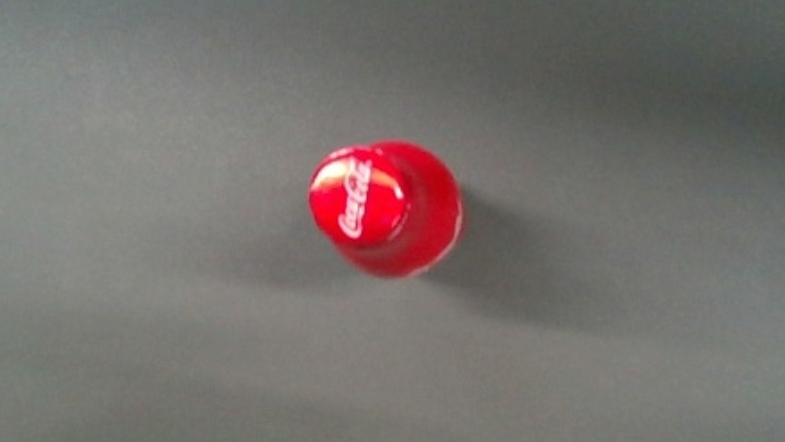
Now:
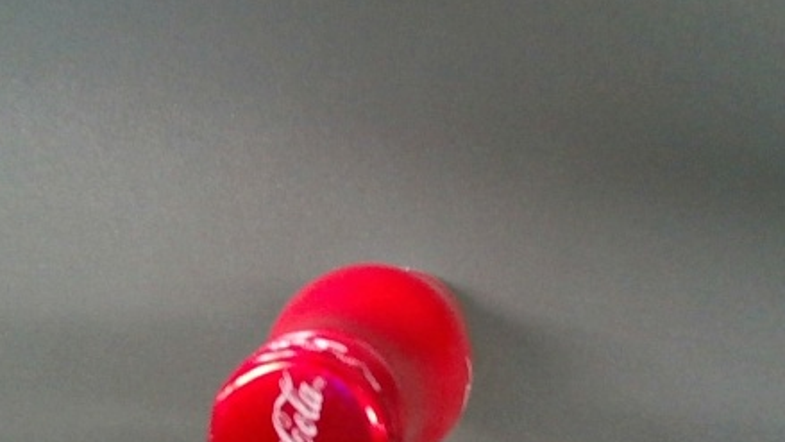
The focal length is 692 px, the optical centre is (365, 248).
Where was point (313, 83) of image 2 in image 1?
[347, 29]
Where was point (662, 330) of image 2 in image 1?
[617, 216]
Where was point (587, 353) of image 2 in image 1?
[559, 235]
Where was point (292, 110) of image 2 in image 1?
[331, 51]
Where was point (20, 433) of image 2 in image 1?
[124, 305]
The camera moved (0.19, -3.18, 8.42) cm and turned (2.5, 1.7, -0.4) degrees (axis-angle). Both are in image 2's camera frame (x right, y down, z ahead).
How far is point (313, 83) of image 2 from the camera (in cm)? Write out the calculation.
In image 1: (347, 29)
Lens distortion: small
With the camera's turn undone = (347, 29) rotated by (-2.5, -1.7, 0.4) degrees = (328, 61)
Parallax in y = 61 - 83 = -22 px
Pixels from centre = 61 - 248 = -187 px
Depth = (focal length * move down - pixels from centre * move ahead) / parallax = (692 * (-3.18) - (-187) * 8.42) / (-22) = (-2200.56 - (-1574.54)) / (-22) = -626.02 / (-22) = 28.5 cm
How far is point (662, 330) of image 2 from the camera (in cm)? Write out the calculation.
In image 1: (617, 216)
Lens distortion: small
With the camera's turn undone = (617, 216) rotated by (-2.5, -1.7, 0.4) degrees = (594, 248)
Parallax in y = 248 - 330 = -82 px
Pixels from centre = 248 - 248 = 0 px
Depth = (focal length * move down - pixels from centre * move ahead) / parallax = (692 * (-3.18) - 0 * 8.42) / (-82) = (-2200.56 - 0) / (-82) = -2200.56 / (-82) = 26.8 cm
